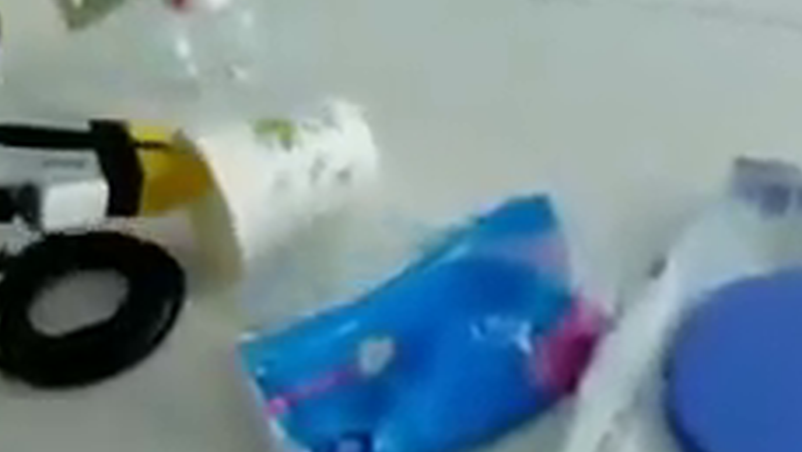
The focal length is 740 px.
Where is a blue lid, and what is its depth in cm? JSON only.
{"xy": [747, 401], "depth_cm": 22.1}
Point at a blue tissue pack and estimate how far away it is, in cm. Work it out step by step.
Pixel: (411, 341)
Edge pixels: (388, 278), (474, 450)
Span in pixels = √((474 - 388)² + (450 - 278)²) = 192 px
Actual span ≈ 6.8 cm
Distance = focal length · actual span / span in pixels = 740 · 6.8 / 192 = 26.2 cm
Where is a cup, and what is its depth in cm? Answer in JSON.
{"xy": [285, 176], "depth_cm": 31.2}
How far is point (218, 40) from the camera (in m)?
0.496
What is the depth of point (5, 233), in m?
0.405
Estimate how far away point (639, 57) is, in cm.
45.0
